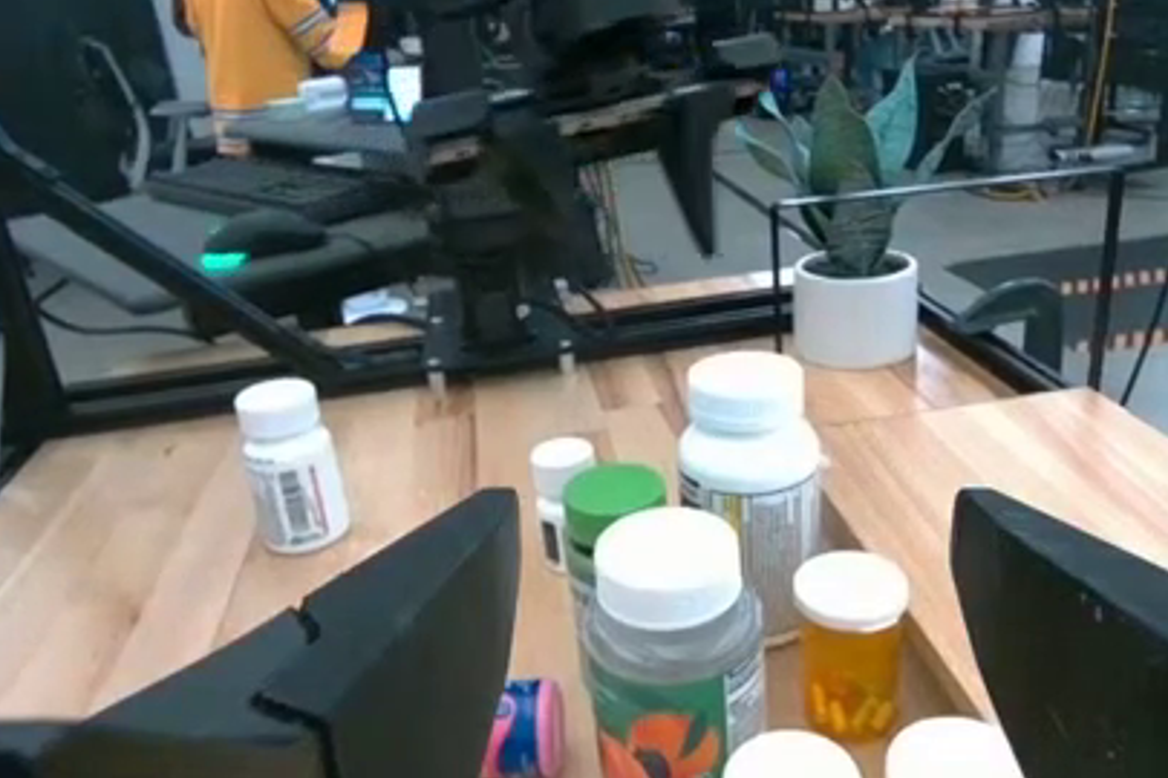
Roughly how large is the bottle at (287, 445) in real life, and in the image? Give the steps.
Real span ≈ 10.1 cm
Edges: (274, 383), (311, 551)
Span in pixels = √((311 − 274)² + (551 − 383)²) = 172 px
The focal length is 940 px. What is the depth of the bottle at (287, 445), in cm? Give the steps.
Distance = focal length × real span ÷ span in pixels = 940 × 10.1 ÷ 172 = 55.2 cm
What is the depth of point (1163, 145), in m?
3.507
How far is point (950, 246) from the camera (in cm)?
357.7
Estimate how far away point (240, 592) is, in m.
0.510
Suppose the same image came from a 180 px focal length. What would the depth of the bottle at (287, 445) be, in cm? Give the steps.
Distance = focal length × real span ÷ span in pixels = 180 × 10.1 ÷ 172 = 10.6 cm
